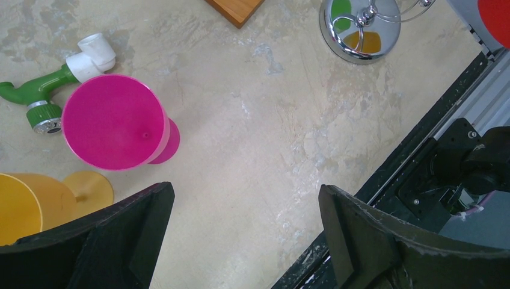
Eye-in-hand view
(1) How much reach is still needed along the approach axis to get level with the yellow cup near (43, 201)? A rough figure will do. Don't use digits.
Solution: Three centimetres
(2) Forward distance along the gripper's axis, fingertips to the green fitting near (30, 96)? A rough figure will do. Don't use digits.
Solution: Nineteen centimetres
